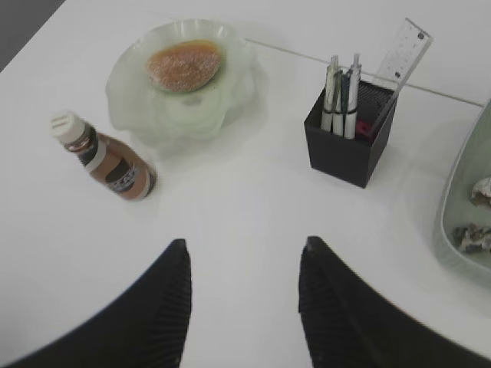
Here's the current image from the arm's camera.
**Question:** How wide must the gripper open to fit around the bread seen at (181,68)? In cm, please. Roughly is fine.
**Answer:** 7 centimetres

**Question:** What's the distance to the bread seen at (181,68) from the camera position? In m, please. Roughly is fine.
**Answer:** 0.54 metres

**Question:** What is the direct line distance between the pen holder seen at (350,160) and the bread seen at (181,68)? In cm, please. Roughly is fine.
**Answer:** 28 centimetres

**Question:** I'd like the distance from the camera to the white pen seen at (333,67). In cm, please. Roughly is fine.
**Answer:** 38 centimetres

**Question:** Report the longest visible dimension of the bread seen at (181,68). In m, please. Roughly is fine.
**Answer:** 0.11 metres

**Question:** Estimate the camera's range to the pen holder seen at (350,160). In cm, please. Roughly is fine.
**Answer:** 41 centimetres

